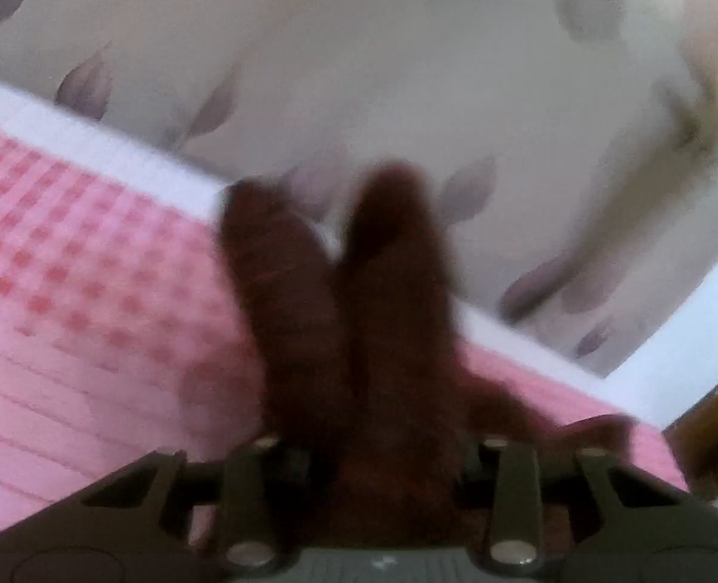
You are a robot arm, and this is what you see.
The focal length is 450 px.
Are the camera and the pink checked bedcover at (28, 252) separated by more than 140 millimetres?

Yes.

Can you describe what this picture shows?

A blurry close-up of a dark maroon, soft-looking item with two upright parts by a gripper's jaws, in front of a pink surface and a pale backdrop printed with leaf shapes.

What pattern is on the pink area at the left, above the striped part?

A checked pattern

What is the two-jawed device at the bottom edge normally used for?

Gripping and picking up objects

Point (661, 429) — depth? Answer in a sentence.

Point (661, 429) has a depth from the camera of 792 millimetres.

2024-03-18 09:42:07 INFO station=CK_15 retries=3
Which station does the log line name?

CK_15

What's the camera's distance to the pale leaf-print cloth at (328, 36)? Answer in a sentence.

The camera is separated from the pale leaf-print cloth at (328, 36) by 323 millimetres.

